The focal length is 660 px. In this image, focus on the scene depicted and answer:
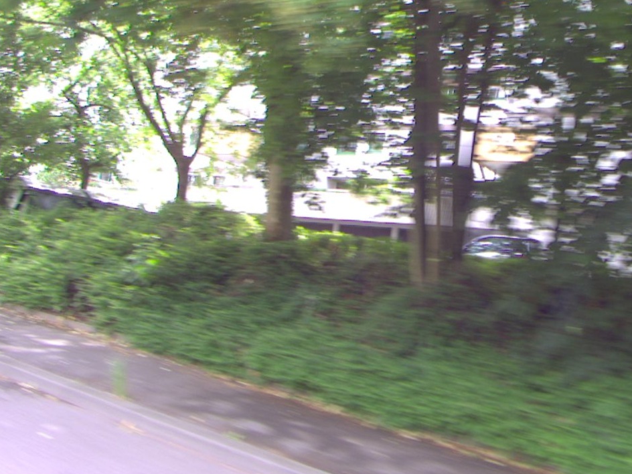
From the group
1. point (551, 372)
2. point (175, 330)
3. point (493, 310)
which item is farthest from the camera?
point (175, 330)

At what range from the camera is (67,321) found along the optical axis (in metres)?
9.98

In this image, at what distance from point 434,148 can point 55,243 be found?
6436mm

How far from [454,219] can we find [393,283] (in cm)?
164

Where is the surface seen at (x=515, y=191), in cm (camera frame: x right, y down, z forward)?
(226, -50, 726)

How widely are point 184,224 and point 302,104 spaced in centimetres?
327

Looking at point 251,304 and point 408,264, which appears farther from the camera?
point 408,264

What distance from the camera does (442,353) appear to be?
679 cm

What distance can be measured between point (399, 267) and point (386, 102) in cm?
270

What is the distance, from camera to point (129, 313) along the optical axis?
9.04 m

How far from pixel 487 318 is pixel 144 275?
15.6ft

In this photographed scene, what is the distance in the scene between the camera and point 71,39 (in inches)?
226

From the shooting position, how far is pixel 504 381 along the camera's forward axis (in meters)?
6.31

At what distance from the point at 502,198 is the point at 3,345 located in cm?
560

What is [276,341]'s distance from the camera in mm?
7542

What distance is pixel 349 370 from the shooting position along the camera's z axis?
21.5ft

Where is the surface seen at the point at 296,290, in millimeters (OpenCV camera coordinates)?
(-241, 724, 9322)

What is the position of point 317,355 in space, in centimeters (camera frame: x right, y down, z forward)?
(3, 120, 701)

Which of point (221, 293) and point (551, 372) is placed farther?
point (221, 293)

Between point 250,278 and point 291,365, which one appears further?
point 250,278

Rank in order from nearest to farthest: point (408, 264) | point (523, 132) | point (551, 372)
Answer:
point (551, 372)
point (523, 132)
point (408, 264)

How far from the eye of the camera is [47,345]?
26.8 ft

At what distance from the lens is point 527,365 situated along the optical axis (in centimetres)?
636
